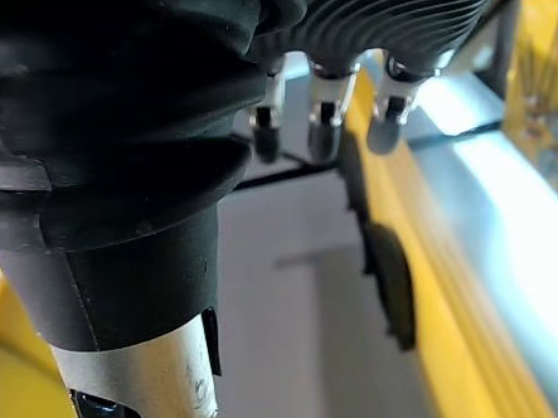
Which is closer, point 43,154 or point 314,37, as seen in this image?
point 43,154

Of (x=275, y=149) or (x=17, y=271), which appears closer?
(x=17, y=271)

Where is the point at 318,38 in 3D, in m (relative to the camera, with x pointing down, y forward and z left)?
(-0.051, 0.114, -0.012)

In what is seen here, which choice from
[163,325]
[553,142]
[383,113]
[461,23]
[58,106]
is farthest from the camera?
[553,142]

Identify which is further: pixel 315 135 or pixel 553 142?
pixel 553 142

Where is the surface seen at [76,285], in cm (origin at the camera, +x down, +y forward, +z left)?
(1.3, 6.6, 3.6)

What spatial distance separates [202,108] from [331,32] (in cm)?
6.8

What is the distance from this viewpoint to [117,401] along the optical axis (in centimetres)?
7.9

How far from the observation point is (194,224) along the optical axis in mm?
72

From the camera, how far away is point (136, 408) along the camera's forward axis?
0.262 ft

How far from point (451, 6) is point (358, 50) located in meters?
0.03

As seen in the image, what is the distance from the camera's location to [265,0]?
2.74 inches

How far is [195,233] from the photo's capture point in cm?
7.3

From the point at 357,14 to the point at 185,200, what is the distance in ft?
0.24

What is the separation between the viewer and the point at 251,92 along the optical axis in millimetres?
68

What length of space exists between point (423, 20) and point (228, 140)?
74 millimetres

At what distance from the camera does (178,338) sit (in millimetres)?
80

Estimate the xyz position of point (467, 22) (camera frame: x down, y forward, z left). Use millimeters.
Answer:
(-54, 111, -55)

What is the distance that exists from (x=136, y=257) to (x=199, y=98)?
29mm

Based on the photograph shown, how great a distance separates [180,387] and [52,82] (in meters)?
0.07

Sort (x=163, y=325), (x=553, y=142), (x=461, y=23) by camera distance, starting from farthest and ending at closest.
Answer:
(x=553, y=142) > (x=461, y=23) > (x=163, y=325)

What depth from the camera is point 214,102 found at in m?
0.06

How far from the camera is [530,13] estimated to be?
2.703 ft
